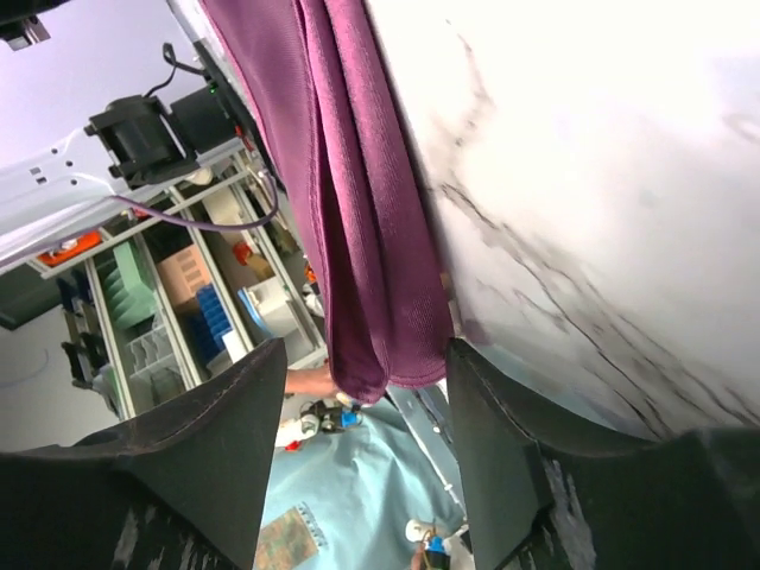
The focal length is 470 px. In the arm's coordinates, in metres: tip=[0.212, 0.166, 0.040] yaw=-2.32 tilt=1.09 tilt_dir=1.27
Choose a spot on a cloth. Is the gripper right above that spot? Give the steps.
Cloth: pixel (392, 341)
Spot straight below the gripper: (364, 349)
Gap right in the picture ≈ 0.005 m
Gap up in the picture ≈ 0.010 m
Picture right, in the arm's axes = (cos(yaw), sin(yaw)) = (cos(-2.32), sin(-2.32)) = (-0.681, -0.732)
Picture up, in the arm's axes = (-sin(yaw), cos(yaw)) = (0.732, -0.681)
Move = gap right × picture right + gap up × picture up = 0.005 × (-0.681, -0.732) + 0.010 × (0.732, -0.681) = (0.004, -0.010) m
New position = tip + move = (0.212, 0.166) + (0.004, -0.010) = (0.216, 0.156) m
Distance to move = √(0.004² + (-0.010)²) = 0.011 m
Lined up (within 0.02 m)? 0.011 < 0.02, so yes
